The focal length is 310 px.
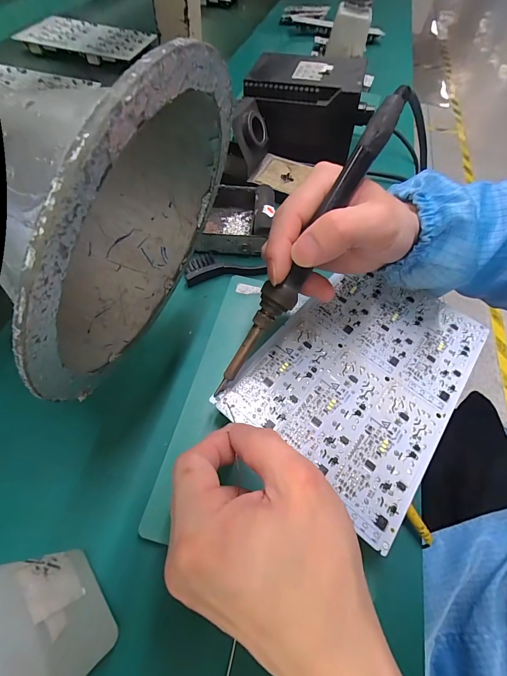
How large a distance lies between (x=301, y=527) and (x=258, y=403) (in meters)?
0.094

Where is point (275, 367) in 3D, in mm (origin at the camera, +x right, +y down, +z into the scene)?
(16, 22, 231)

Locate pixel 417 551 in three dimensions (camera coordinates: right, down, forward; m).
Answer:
(0.105, 0.137, 0.203)

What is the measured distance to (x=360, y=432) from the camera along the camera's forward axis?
214mm

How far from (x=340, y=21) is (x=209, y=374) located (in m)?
0.544

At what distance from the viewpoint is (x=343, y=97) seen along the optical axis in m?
0.351

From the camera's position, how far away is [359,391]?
23.0cm

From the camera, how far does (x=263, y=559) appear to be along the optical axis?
12.1 centimetres

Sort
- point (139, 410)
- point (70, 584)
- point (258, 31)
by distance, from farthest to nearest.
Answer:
point (258, 31), point (139, 410), point (70, 584)

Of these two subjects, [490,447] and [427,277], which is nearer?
[427,277]

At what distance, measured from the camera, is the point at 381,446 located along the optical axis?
8.28 inches

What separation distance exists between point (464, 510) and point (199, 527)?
0.342 metres

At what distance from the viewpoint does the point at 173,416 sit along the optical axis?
0.261 meters

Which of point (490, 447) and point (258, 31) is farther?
point (258, 31)

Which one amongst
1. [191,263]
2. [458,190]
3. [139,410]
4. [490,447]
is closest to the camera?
[458,190]

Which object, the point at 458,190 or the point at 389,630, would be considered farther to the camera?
the point at 458,190

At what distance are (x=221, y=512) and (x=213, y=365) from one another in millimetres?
137

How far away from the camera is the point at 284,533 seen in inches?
5.00

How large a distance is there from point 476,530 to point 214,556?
1.086 ft

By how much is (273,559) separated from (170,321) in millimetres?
199

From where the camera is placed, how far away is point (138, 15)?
0.668 metres

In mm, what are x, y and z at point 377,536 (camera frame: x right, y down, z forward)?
(71, 114, 182)

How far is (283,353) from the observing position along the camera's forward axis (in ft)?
0.784
